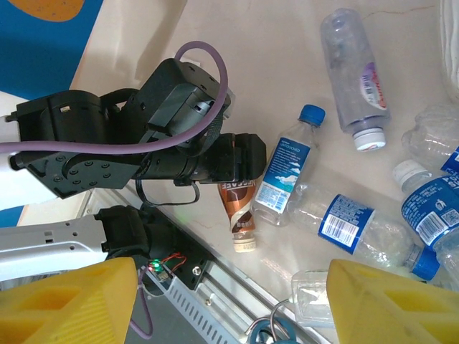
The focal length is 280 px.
<question>Hey, can you tell me whether the white cap @ (368, 140) is to the left of the gripper?
a: No
b: Yes</question>
<answer>a</answer>
<question>right or left: where does the brown bottle @ (237, 195) have to go to get to the white cap @ (368, 140)?
a: right
b: left</question>
<answer>a</answer>
<question>Take the brown bottle @ (237, 195) as the reference point: in the frame, is the white cap @ (368, 140) up or down from it?
a: up
b: down</question>
<answer>a</answer>
